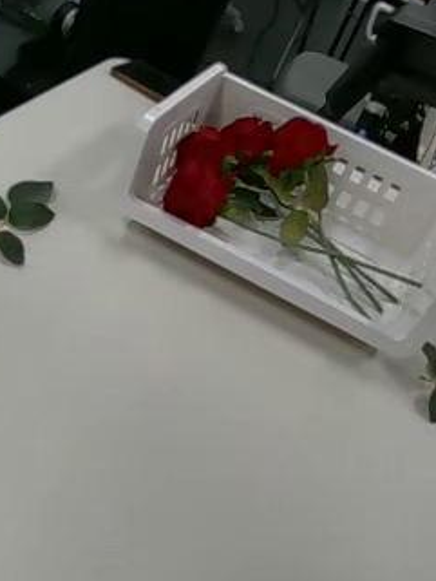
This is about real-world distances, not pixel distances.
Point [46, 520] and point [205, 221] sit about 405 mm from each other.
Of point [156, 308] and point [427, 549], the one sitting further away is point [156, 308].
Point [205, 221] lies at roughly 806 mm from the camera.
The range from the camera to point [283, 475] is 604 mm.
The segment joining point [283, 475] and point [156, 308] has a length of 202 mm.
